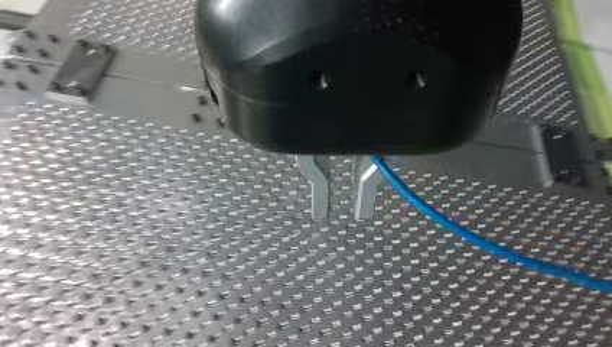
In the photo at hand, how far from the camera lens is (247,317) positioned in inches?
16.30

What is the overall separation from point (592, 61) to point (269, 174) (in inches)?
22.67

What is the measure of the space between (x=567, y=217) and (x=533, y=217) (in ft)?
0.148

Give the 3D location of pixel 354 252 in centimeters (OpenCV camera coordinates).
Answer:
(4.6, 6.9, 46.6)

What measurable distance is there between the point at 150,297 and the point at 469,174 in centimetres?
39.1

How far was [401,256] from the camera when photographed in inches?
18.49

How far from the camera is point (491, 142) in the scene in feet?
1.907

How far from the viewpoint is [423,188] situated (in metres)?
0.524

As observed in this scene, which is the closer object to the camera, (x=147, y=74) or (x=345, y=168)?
(x=345, y=168)

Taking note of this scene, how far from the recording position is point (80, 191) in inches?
18.30

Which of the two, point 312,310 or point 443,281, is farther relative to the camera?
point 443,281

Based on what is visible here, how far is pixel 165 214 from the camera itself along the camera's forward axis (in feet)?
1.515

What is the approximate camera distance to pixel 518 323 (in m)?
0.444

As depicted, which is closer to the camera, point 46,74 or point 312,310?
point 312,310

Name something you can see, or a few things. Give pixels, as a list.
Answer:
- cable [461, 232]

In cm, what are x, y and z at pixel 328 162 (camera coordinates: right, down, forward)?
(2.1, -3.0, 52.9)

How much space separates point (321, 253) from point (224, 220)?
108 mm

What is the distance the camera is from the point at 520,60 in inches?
27.07
